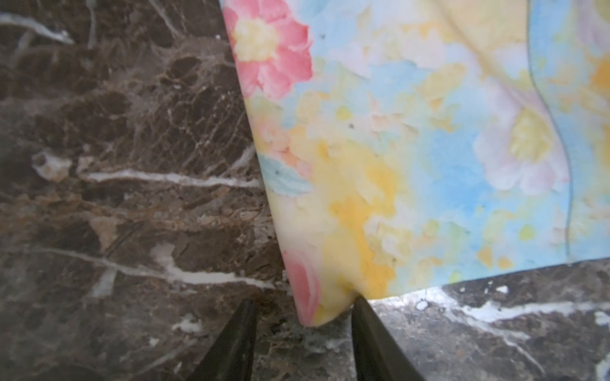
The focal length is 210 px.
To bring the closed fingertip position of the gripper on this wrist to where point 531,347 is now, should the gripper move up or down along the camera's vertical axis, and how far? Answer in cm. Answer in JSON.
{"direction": "down", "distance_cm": 2.2}

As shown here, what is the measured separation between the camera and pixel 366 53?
93 mm

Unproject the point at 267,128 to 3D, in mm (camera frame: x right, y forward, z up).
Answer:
(-15, 91, 25)

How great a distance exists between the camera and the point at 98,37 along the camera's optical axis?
0.100 m

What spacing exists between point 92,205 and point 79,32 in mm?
76

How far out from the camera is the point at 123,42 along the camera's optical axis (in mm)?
101

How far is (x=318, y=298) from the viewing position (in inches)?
3.85

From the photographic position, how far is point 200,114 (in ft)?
0.332

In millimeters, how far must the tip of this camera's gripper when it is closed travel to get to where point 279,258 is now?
24

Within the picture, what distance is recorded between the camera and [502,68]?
0.323 ft

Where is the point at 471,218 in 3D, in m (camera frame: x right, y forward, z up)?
(0.078, 0.097, -0.012)

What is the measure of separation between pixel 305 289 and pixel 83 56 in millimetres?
145

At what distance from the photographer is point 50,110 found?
9.8 cm

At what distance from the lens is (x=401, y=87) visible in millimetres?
93

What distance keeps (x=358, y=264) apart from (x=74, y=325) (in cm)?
13.1

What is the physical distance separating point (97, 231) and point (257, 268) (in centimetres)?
7.5

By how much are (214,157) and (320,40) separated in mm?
68

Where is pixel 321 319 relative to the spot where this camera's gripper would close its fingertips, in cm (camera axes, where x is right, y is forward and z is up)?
(0.9, 0.2, -0.5)

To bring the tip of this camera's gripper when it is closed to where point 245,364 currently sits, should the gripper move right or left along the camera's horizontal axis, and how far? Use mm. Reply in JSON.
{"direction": "left", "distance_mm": 22}

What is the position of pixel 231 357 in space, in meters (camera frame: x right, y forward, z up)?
(-0.022, 0.066, -0.048)

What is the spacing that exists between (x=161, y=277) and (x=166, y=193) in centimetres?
3.6

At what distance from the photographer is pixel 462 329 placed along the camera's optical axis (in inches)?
4.08
